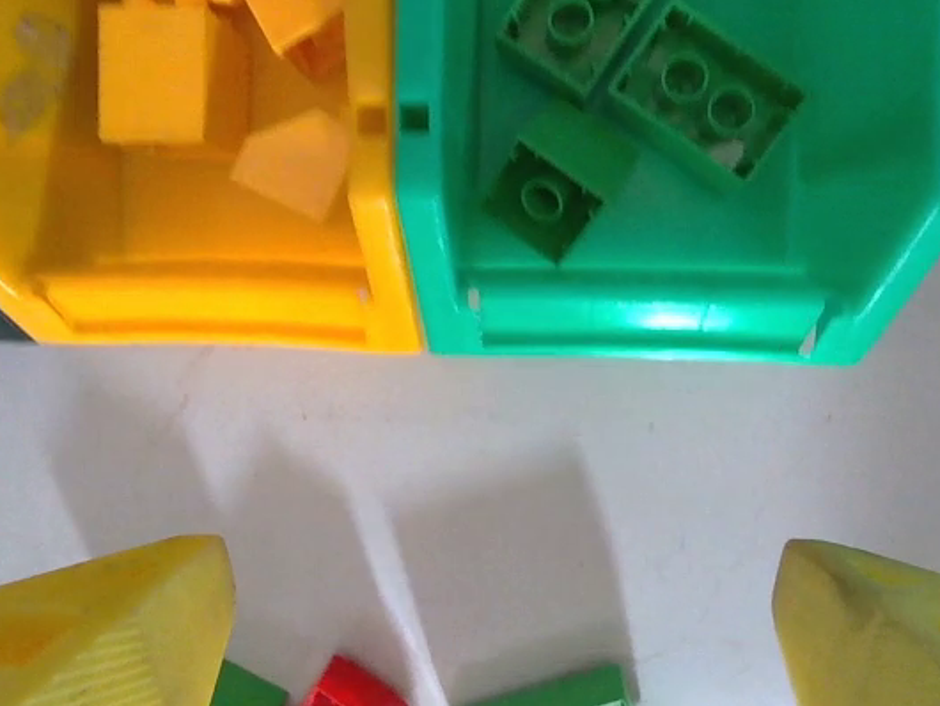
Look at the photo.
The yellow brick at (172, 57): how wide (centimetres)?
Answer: About 4.2 cm.
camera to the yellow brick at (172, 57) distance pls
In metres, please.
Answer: About 0.197 m.
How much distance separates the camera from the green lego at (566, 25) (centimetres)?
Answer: About 20.2 cm.
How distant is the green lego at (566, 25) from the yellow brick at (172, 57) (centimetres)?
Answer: About 11.3 cm.
